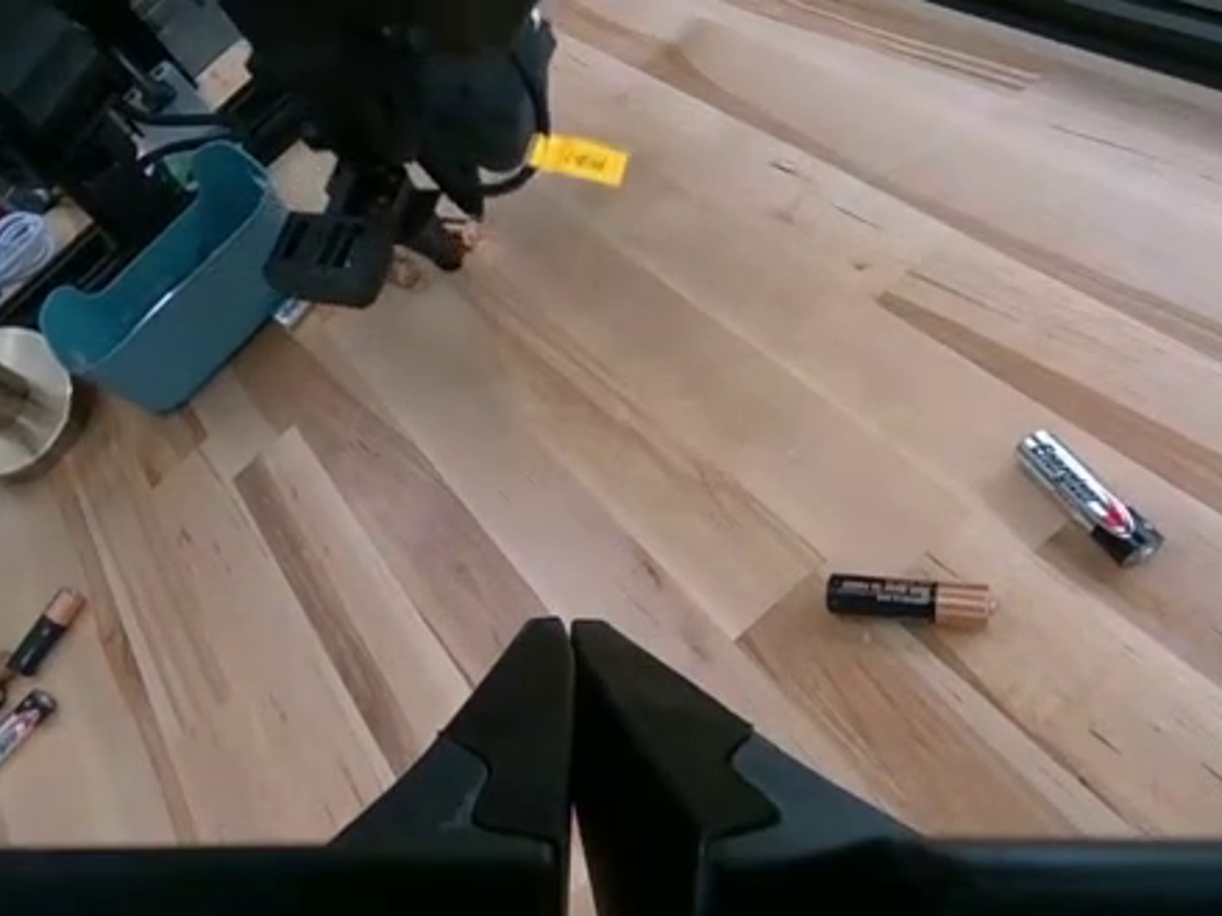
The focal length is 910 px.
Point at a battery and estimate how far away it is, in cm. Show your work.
Pixel: (1117, 524)
Edge pixels: (1027, 436), (1147, 556)
Size in the image = sqrt((1147 - 1027)**2 + (556 - 436)**2) = 170 px
Actual size ~ 5.1 cm
Depth = focal length * actual size / size in the image = 910 * 5.1 / 170 = 27.3 cm
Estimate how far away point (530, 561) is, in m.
0.373
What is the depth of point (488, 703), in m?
0.080
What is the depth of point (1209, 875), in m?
0.035
